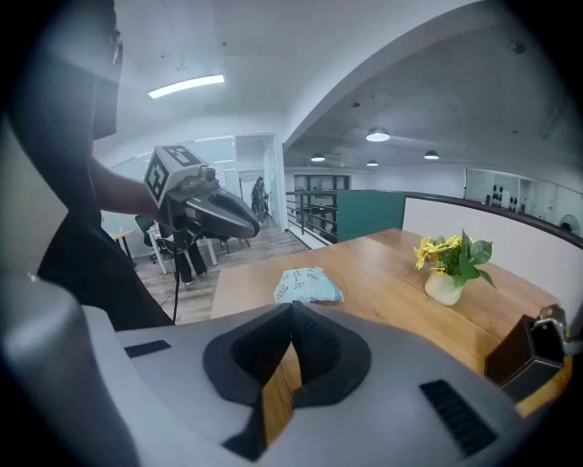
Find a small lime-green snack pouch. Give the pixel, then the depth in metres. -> Not in this picture
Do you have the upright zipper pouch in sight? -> Nope
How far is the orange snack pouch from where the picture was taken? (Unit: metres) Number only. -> Not in the image
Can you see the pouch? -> Yep
